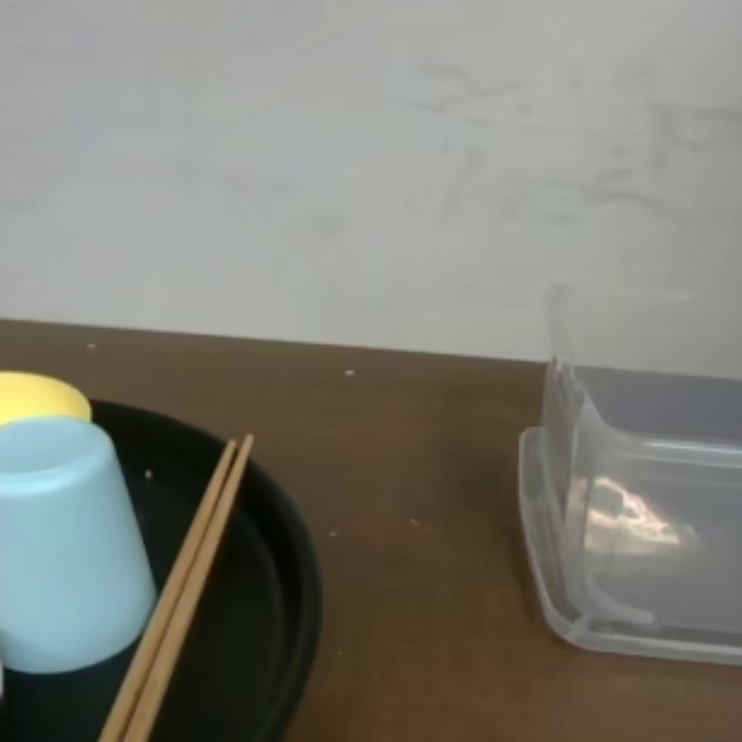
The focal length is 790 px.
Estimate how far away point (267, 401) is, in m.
0.54
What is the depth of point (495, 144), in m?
0.54
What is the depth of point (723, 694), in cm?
32.8
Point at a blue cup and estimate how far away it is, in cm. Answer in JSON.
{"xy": [59, 583], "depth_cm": 30.2}
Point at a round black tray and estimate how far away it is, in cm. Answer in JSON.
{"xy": [243, 668], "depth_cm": 32.5}
